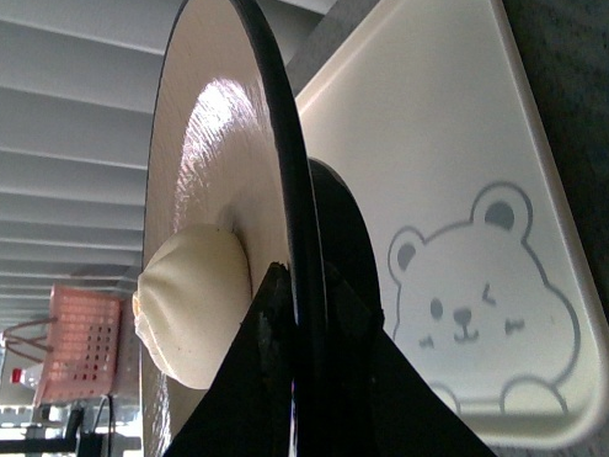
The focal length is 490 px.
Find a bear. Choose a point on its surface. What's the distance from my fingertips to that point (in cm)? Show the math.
Where the fingertips would meet: at (285, 277), depth ≈ 10.0 cm
Bear: at (489, 333), depth ≈ 21.1 cm
Forward = object depth - fingertip depth = 21.1 - 10.0 = 11.1 cm
Right of the fingertips ≈ 9.7 cm
Down from the fingertips ≈ 5.0 cm
Distance = √(forward² + right² + down²) = √(11.1² + 9.7² + 5.0²) = 15.6 cm
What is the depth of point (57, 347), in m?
1.13
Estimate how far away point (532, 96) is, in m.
0.21
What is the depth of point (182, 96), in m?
0.21
